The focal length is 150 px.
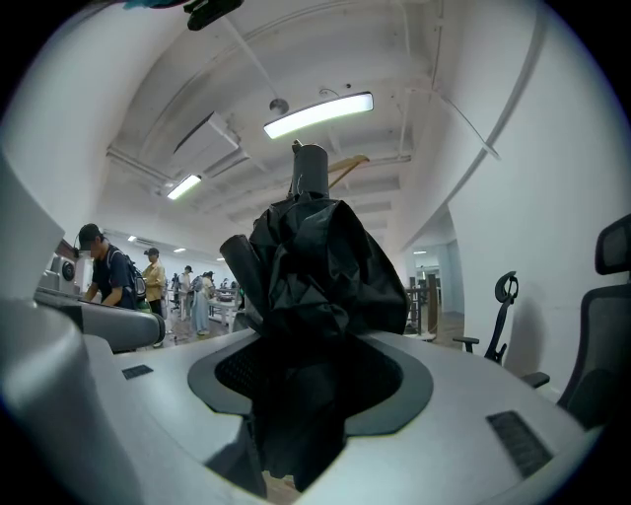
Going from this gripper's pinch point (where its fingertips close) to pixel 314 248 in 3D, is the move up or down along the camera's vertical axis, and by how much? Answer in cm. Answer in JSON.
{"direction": "up", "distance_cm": 5.5}

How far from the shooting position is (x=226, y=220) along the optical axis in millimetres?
4304

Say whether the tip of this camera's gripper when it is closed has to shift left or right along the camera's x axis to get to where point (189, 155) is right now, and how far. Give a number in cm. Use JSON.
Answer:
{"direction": "left", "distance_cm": 163.6}

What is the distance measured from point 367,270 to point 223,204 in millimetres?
4555

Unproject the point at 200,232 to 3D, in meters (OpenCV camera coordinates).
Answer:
(-3.334, -0.578, 3.699)

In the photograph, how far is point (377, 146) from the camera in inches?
86.48

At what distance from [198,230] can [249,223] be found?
1.565 metres

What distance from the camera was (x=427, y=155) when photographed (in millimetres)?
1683

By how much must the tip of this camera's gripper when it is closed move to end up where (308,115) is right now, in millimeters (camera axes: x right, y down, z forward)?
(-64, -1470, 1119)

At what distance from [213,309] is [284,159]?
4.495m

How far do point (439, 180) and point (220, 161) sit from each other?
9.816ft

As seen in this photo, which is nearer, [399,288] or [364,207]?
[399,288]

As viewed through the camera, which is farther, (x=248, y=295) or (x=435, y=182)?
(x=435, y=182)

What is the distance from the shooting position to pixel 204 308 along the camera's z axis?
2.834 metres

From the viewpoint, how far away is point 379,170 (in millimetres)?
2791

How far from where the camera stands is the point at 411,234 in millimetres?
3021

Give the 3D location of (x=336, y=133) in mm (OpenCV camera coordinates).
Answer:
(348, -1898, 2000)

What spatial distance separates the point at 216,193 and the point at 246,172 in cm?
120.6

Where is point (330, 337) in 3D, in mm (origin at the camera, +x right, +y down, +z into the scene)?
(9, 51, 82)

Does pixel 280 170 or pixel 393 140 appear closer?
pixel 393 140

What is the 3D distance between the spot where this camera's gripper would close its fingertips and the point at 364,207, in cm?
458.3

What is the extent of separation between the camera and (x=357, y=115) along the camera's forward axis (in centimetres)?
165.8

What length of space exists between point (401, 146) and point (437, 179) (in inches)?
32.53

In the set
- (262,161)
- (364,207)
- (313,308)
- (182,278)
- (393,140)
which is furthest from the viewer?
(364,207)

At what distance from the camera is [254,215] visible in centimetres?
420.9

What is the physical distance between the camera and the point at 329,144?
2.211 m

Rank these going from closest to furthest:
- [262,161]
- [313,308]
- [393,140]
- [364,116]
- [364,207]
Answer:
[313,308], [364,116], [393,140], [262,161], [364,207]
